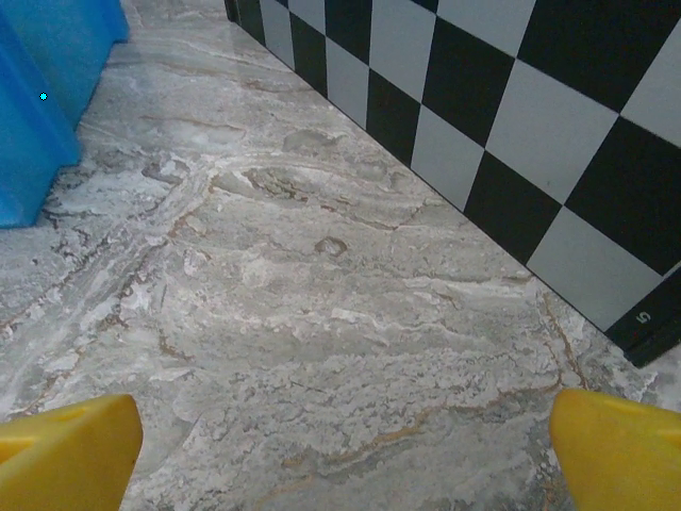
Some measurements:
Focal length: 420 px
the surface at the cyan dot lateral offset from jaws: Left 13.9 centimetres.
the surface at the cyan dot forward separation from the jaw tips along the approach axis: 13.4 centimetres.
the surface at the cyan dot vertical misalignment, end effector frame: Up 5.8 centimetres.
